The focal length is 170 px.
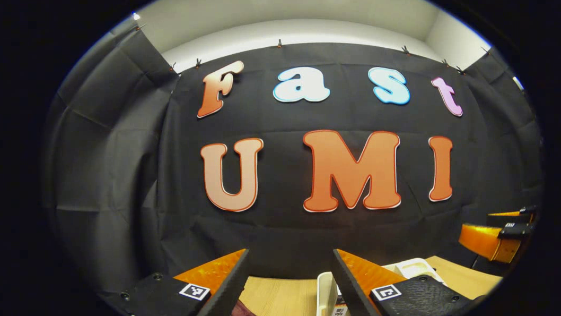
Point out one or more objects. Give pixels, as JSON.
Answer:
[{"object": "wooden table", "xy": [280, 302]}]

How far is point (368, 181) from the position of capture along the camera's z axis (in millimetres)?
539

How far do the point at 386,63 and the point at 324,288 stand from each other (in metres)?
1.083

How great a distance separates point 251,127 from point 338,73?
46.5cm

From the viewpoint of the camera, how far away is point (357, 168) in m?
0.550

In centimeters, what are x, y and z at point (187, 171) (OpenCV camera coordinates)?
(-45.2, 6.6, 73.2)

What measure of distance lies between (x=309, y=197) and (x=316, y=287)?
1.499 ft

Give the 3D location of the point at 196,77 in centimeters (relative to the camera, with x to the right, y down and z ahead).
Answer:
(-49.8, -54.7, 81.2)

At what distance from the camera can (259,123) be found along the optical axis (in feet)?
2.160

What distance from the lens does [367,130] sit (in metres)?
0.567

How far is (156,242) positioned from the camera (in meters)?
0.511

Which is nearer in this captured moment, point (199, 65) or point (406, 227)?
point (406, 227)

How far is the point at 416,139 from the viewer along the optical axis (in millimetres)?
502

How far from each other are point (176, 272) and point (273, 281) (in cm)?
45.6

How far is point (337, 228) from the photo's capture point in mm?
550

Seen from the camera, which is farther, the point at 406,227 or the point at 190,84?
the point at 190,84

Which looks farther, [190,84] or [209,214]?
[190,84]

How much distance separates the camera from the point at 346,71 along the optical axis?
0.634 metres
